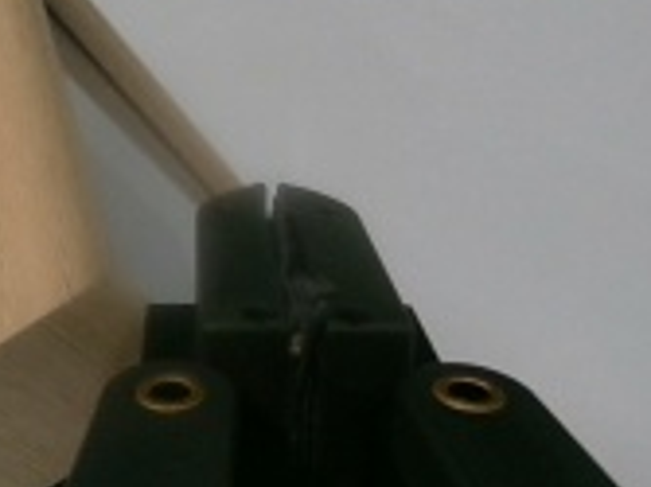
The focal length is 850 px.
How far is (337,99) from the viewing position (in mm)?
293

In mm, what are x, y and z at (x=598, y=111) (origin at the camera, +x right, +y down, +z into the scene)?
(85, -42, 284)

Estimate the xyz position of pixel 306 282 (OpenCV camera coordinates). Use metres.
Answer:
(-0.002, 0.004, 0.082)

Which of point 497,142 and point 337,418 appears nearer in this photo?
point 337,418

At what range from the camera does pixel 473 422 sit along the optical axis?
2.69 inches

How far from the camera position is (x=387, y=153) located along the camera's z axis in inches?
10.74

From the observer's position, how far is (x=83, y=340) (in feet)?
0.253

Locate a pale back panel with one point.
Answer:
(130,204)

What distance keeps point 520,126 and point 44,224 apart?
0.221m

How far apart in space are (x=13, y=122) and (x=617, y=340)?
0.174 metres

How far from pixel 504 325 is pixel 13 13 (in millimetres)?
154

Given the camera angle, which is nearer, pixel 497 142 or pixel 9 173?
pixel 9 173

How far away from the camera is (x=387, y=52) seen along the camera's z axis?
0.310 metres

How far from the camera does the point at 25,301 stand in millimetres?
74

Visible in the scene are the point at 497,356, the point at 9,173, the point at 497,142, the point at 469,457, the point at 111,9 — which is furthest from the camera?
the point at 111,9

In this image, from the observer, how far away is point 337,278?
0.082 metres

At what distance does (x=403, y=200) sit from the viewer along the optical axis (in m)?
0.258

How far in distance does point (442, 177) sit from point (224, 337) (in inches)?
7.77
